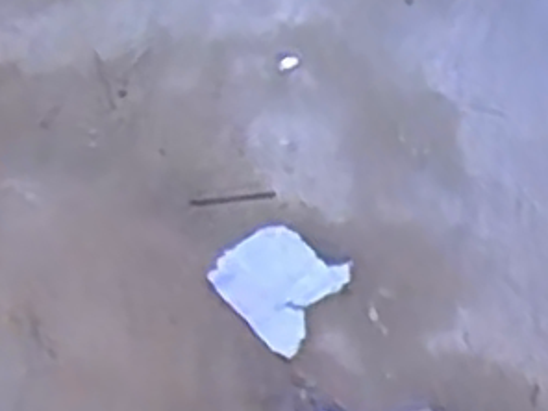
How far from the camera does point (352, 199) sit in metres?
0.936

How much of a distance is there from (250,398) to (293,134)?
28.8cm

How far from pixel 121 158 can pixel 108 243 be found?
0.330 feet

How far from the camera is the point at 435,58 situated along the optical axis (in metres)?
1.084

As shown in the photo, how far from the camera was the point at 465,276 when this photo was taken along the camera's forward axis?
872 millimetres

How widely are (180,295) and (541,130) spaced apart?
1.192 feet

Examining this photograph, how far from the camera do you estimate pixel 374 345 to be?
0.822 m

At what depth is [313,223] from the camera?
914mm

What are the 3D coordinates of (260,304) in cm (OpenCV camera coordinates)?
(-1.0, 7.5, 85.0)

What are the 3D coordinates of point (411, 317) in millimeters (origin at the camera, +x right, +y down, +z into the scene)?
(103, 84, 841)

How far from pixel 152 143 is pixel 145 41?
143 millimetres

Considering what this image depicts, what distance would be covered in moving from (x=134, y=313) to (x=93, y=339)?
0.037 metres

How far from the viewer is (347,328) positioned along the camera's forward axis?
0.833 m

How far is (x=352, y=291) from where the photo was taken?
33.90 inches

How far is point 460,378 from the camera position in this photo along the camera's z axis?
80.0cm

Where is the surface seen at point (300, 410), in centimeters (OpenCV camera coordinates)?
(1.9, 14.2, 78.0)

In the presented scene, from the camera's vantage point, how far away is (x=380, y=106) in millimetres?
1026
